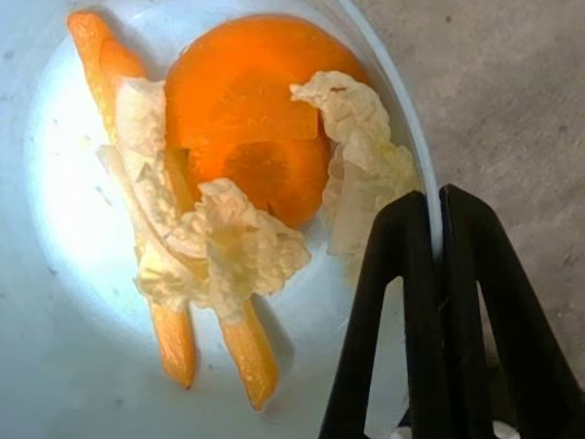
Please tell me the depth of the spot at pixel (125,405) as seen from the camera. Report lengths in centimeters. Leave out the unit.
16.9
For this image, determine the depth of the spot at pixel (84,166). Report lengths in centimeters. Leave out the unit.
17.9
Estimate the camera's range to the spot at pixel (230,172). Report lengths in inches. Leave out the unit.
6.0
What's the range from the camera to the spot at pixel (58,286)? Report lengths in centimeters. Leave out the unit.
18.2
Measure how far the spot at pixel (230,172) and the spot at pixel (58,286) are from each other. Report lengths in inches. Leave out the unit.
2.3
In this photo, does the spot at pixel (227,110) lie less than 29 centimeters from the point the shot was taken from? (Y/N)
Y.
